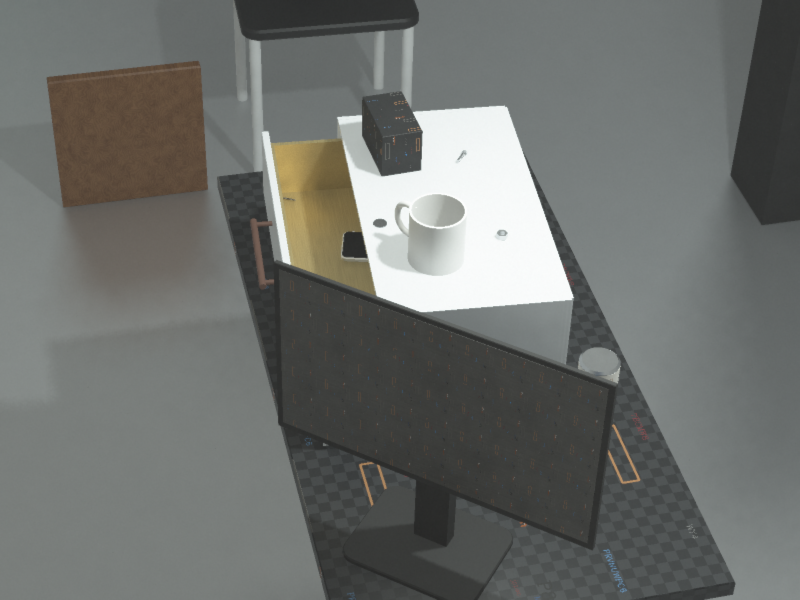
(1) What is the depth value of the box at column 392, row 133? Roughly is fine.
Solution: 2.8m.
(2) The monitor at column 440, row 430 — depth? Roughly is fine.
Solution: 2.5m.
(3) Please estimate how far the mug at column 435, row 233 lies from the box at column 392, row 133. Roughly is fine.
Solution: 0.3m.
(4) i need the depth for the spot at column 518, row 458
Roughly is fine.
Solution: 2.4m.
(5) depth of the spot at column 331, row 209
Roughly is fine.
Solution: 3.0m.
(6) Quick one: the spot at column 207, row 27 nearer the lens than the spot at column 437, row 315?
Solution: No.
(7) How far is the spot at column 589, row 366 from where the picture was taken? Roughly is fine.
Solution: 2.8m.
